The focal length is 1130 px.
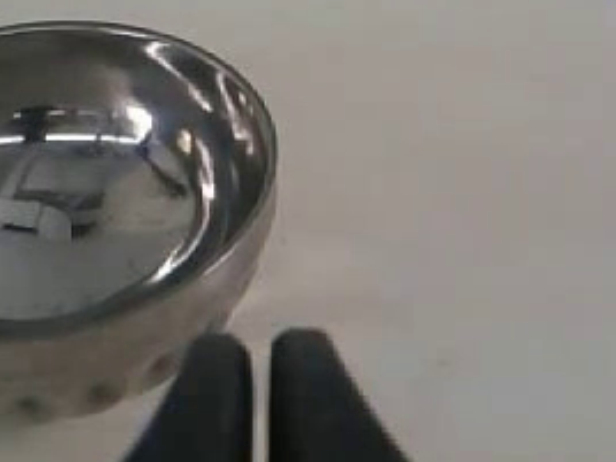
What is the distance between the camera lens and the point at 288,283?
14.65 inches

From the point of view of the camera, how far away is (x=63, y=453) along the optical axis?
322 millimetres

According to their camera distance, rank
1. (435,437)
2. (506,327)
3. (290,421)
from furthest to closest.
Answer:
(506,327), (435,437), (290,421)

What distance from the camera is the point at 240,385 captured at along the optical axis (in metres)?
0.11

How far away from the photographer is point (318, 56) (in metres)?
0.47

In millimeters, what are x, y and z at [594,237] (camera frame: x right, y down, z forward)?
(97, 2, 391)

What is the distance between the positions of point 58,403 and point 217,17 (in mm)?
251

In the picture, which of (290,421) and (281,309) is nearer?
(290,421)

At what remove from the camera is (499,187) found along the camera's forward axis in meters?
0.41

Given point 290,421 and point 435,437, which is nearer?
point 290,421

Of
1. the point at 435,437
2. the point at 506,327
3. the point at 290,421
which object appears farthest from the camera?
the point at 506,327

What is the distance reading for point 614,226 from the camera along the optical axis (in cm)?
39.5

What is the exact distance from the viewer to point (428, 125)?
0.44m

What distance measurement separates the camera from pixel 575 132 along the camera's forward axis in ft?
1.42

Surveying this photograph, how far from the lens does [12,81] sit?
1.176 feet

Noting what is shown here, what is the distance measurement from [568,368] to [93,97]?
168 mm

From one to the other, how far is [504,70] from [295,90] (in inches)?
3.44

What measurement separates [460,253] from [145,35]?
0.422 feet

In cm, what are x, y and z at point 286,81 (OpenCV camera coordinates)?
(-0.9, -6.1, 45.6)

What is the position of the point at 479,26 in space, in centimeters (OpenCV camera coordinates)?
(7.5, -8.9, 48.9)

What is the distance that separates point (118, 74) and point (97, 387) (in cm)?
11.1

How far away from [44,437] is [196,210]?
77 millimetres
